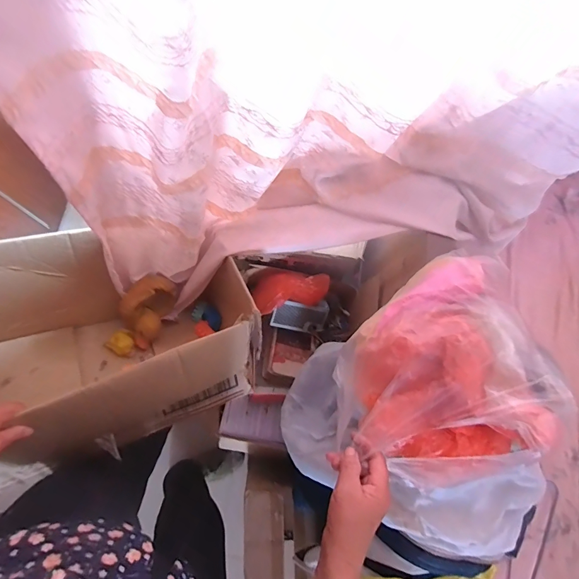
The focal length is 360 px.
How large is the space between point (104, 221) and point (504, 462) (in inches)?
30.36

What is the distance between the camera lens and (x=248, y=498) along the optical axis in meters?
0.894

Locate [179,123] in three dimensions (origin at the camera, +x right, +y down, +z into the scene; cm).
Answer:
(-14.8, -22.2, 49.0)

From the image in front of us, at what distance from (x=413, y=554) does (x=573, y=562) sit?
1.456 ft

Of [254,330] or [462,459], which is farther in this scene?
[254,330]

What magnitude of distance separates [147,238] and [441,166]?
0.614 meters

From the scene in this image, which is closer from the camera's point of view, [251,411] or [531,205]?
[531,205]

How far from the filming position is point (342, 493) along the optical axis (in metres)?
0.402

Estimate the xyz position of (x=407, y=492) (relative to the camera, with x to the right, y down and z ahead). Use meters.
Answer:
(0.169, 0.291, 0.523)

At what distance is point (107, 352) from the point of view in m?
0.865

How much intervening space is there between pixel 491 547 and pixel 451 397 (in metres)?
0.283

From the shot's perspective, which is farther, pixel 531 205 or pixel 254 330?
pixel 531 205

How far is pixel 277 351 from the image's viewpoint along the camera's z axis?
41.39 inches

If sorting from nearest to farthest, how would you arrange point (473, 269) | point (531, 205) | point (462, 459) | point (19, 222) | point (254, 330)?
point (462, 459) < point (473, 269) < point (254, 330) < point (531, 205) < point (19, 222)

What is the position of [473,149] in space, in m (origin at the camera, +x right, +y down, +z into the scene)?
(0.339, -0.259, 0.673)

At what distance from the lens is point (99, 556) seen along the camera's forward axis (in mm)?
343

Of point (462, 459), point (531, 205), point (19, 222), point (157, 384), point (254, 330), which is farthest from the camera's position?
point (19, 222)

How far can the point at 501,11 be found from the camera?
499mm

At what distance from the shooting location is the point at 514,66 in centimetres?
52.9

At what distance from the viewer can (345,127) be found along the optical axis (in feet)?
2.253

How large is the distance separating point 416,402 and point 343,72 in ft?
1.763

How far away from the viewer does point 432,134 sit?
0.665m

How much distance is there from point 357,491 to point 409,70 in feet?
2.002
